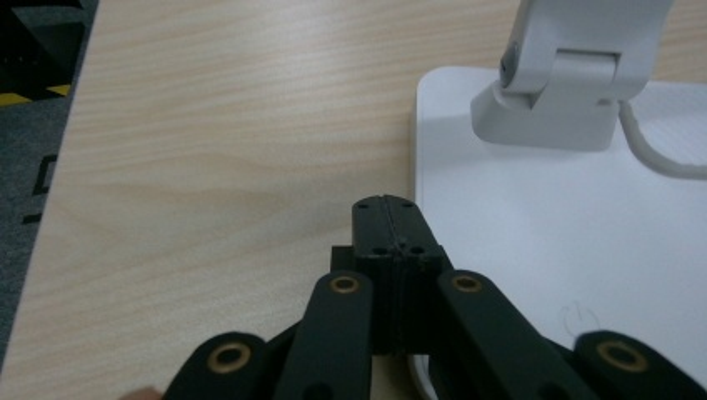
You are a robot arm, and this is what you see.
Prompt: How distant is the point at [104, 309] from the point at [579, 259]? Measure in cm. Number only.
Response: 15.3

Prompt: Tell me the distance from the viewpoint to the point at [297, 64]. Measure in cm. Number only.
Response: 17.1

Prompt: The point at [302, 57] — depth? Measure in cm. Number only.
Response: 17.3

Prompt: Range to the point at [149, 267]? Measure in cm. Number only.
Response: 11.8

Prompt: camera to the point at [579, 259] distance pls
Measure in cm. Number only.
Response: 12.0

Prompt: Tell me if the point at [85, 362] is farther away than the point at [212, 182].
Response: nope

